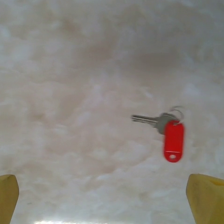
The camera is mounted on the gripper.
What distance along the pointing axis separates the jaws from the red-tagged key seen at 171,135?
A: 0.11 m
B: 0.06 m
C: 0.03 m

A

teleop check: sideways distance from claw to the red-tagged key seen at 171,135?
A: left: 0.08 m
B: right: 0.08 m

B

